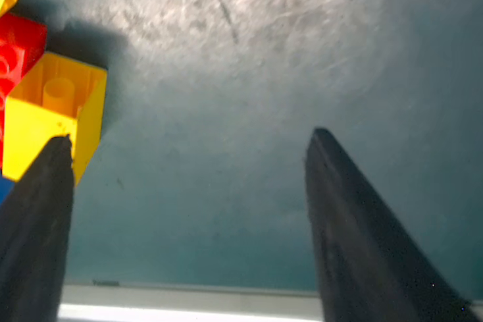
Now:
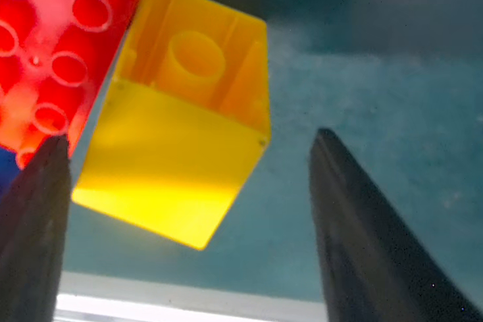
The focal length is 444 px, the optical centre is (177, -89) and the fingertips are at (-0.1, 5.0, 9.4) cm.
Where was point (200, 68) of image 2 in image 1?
[57, 94]
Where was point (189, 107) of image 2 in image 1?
[55, 115]
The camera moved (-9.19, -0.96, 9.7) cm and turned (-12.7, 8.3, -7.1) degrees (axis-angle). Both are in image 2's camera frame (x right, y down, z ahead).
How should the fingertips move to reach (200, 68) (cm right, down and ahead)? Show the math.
In image 1: (57, 94)
Lens distortion: small
Corrected for the turn = (57, 94) rotated by (12.7, -8.3, 7.1) degrees = (-22, -26)
Disparity in x = -22 - 200 = -222 px
Pixels from centre = -22 - 177 = -199 px
Depth = (focal length · move right - pixels from centre · move ahead) / disparity = (444 · (-9.19) - (-199) · 9.7) / (-222) = (-4080.36 - (-1930.3)) / (-222) = -2150.06 / (-222) = 9.7 cm
Right of the camera ≈ 0.5 cm
Down from the camera ≈ 3.2 cm
From the fingertips = (right, down, depth) - fingertips = (0.5, 3.2, 9.7) - (-0.1, 5.0, 9.4) = (0.6, -1.8, 0.3) cm
Between the fingers? maybe
